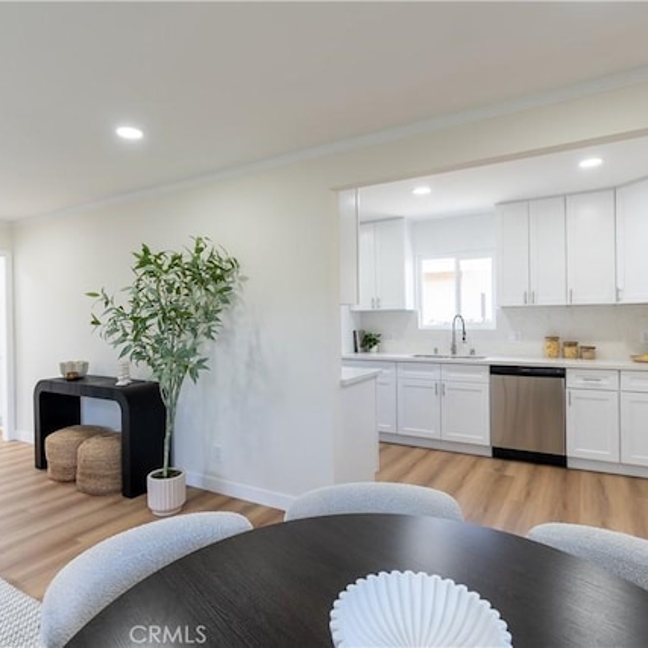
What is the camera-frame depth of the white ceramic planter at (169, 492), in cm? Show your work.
Edge pixels: (166, 469), (166, 516)
True size parallel to the image plane ≈ 31.9 cm
Size in pixels = 516 - 469 = 47 px
Focal length ≈ 440 px
Depth = focal length · true size / size in pixels = 440 · 31.9 / 47 = 298.6 cm
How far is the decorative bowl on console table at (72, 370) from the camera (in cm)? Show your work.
Edge pixels: (59, 370), (88, 369)
True size parallel to the image plane ≈ 25.5 cm
Size in pixels = √((88 - 59)² + (370 - 369)²) = 29 px
Depth = focal length · true size / size in pixels = 440 · 25.5 / 29 = 386.9 cm
